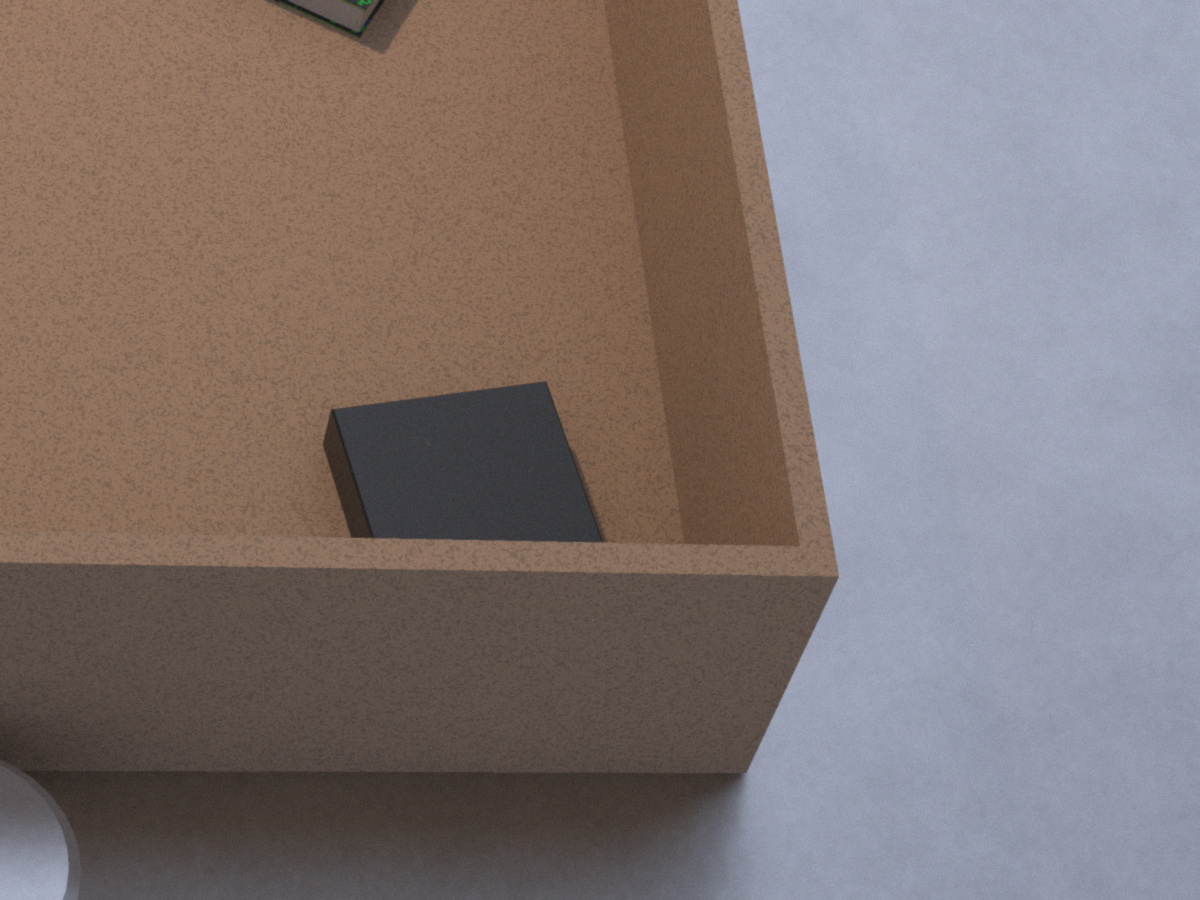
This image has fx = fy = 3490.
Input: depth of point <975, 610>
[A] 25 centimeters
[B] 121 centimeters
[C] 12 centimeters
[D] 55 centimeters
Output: [B]
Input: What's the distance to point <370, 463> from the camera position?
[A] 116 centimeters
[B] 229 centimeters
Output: [A]
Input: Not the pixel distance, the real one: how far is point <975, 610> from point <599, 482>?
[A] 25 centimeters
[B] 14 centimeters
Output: [B]
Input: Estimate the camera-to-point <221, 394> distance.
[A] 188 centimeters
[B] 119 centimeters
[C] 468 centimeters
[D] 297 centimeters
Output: [B]
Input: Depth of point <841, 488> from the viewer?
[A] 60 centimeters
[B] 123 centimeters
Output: [B]
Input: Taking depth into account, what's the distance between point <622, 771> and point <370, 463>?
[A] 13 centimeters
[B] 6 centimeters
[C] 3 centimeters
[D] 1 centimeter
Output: [A]
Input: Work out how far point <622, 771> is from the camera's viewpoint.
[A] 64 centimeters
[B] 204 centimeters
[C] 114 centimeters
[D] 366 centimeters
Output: [C]
